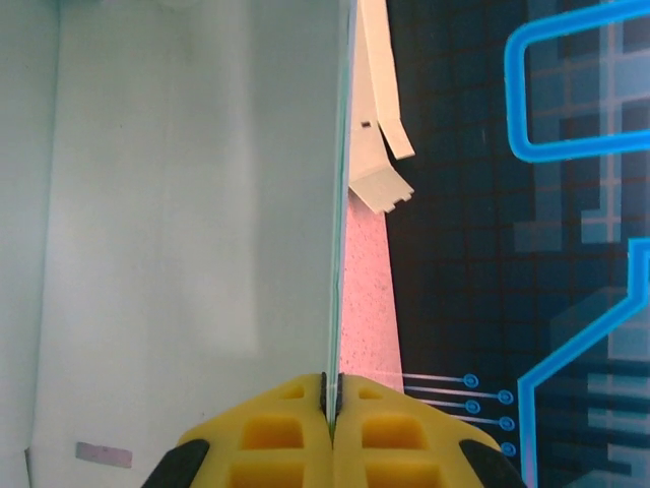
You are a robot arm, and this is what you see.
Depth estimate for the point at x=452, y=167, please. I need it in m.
From the lens, the point at x=452, y=167 is about 0.440 metres away.
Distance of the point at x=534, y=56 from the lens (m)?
The z-distance from the camera to the point at x=534, y=56 is 0.385 metres.
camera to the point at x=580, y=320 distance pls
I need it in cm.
From the lens, the point at x=580, y=320 is about 42.8 centimetres away.
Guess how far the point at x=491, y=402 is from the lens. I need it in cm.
The point at x=491, y=402 has a depth from the camera of 49.0 centimetres.
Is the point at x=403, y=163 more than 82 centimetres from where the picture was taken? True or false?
false
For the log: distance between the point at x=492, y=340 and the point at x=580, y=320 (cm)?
The Euclidean distance from the point at x=492, y=340 to the point at x=580, y=320 measures 9.5 centimetres.
